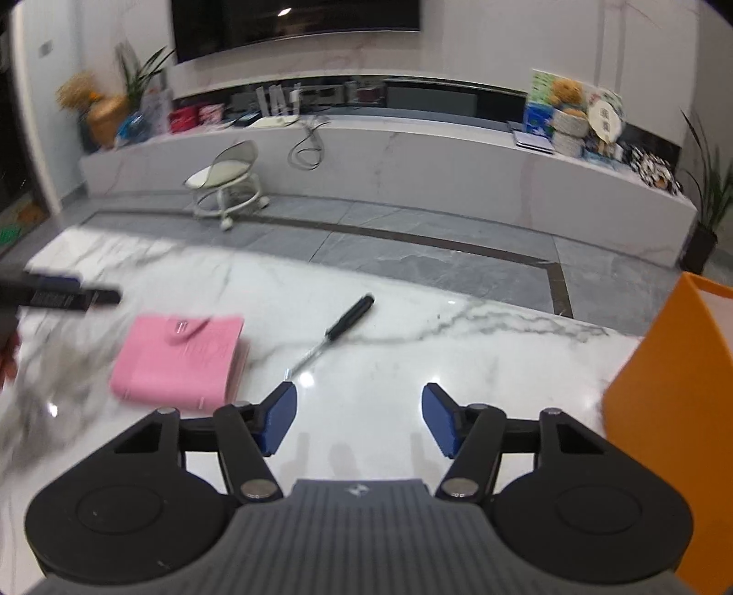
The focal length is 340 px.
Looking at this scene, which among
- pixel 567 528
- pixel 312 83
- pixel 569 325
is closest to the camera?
pixel 567 528

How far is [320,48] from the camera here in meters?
1.158

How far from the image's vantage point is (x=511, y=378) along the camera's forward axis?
0.225m

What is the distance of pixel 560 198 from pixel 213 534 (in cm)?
132.5

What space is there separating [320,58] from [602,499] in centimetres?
161.7

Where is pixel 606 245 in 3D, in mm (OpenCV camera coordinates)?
(961, -247, 1081)

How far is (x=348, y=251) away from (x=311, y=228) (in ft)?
0.665

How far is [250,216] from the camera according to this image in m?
1.290

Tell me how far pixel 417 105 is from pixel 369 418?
1407mm

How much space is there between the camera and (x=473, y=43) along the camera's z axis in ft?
3.209

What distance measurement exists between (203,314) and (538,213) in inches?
47.52

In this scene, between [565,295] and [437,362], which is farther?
[565,295]

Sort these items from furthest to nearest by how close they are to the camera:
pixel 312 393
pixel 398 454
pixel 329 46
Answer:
pixel 329 46
pixel 312 393
pixel 398 454

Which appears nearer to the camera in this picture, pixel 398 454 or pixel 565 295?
pixel 398 454

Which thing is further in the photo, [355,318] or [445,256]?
[445,256]

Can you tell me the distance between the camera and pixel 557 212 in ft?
3.560

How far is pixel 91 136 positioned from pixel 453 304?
2573mm

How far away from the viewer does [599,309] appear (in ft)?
2.790

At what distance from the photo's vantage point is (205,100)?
147.5cm

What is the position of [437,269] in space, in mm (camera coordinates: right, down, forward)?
(226, -114, 994)

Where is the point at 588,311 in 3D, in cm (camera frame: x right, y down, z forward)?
(66.1, 1.0, 84.5)

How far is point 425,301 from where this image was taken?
287 millimetres

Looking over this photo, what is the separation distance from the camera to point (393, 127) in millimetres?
1151
